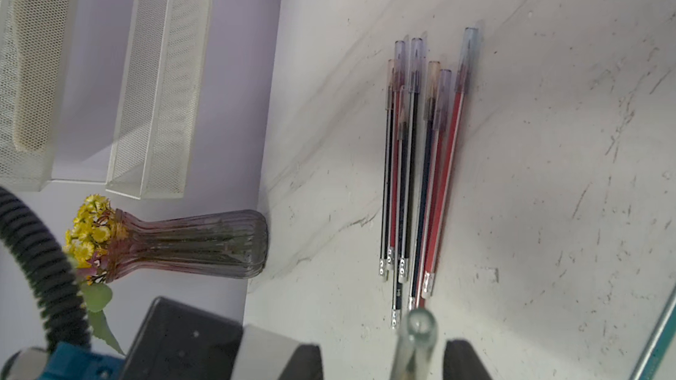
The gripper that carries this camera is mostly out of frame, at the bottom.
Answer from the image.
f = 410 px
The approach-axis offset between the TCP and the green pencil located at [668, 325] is 65 millimetres.
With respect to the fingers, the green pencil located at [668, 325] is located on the right.
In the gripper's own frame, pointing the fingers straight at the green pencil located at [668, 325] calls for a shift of 128 millimetres to the right and 66 millimetres down.
